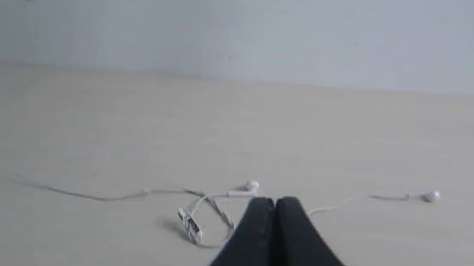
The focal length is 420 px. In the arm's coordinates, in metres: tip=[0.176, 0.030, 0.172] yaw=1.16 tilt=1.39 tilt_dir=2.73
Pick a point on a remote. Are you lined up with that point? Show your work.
Remote: at (190, 225)
Going straight down, the gripper lands: below the image
Error right in the image ~ -0.072 m
Error up in the image ~ 0.205 m
Image right, in the arm's axes = (cos(yaw), sin(yaw)) = (cos(1.16), sin(1.16)) = (0.399, 0.917)
Image up, in the arm's axes = (-sin(yaw), cos(yaw)) = (-0.917, 0.399)
Move = error right * image right + error up * image up = -0.072 * (0.399, 0.917) + 0.205 * (-0.917, 0.399) = (-0.217, 0.016) m
Goal = tip + move = (0.176, 0.030) + (-0.217, 0.016) = (-0.041, 0.046) m
Length of the move = sqrt((-0.217)**2 + 0.016**2) = 0.218 m
Lined up (within 0.02 m)? 0.218 >= 0.02, so no
